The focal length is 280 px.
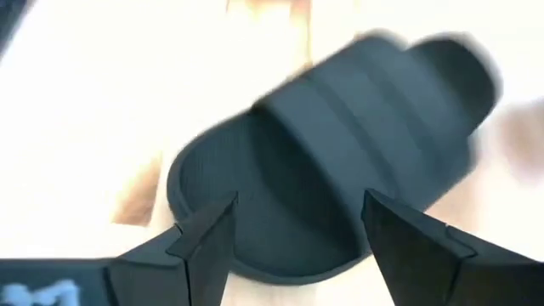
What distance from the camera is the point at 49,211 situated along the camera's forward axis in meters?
0.13

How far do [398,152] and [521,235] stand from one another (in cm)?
17.2

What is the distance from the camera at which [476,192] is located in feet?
0.72

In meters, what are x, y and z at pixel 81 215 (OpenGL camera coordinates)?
(-0.095, -0.031, -0.134)

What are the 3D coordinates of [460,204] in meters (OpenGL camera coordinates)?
(0.145, -0.040, -0.211)

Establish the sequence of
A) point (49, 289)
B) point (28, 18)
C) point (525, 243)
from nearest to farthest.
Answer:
point (49, 289) < point (28, 18) < point (525, 243)

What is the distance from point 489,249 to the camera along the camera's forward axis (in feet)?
0.20

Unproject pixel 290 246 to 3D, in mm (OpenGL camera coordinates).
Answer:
(9, -47, -137)

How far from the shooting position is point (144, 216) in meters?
0.14

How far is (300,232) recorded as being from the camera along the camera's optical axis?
0.459 ft

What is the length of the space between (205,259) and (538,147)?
1.133 feet

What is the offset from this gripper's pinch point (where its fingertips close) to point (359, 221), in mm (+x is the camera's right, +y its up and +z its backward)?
(31, -15, -23)

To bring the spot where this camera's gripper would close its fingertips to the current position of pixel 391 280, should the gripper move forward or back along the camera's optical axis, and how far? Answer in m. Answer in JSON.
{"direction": "back", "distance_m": 0.026}

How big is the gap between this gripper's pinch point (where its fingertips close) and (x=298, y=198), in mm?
33

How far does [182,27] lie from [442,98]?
6.73 inches

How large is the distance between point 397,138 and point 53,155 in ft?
0.58

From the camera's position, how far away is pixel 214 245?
0.07m

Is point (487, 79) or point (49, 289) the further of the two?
point (487, 79)

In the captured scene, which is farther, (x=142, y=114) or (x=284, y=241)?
(x=142, y=114)

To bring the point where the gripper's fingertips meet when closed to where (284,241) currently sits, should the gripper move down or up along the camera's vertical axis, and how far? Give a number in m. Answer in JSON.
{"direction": "down", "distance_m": 0.026}

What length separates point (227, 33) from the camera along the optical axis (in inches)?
7.87

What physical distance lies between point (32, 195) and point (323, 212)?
14.2 centimetres

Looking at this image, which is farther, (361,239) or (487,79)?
(487,79)

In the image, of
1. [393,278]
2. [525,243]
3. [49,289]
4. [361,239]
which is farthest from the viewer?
[525,243]

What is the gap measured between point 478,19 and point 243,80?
31.5 centimetres

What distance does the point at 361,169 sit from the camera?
13.6 centimetres

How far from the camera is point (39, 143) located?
0.14 metres
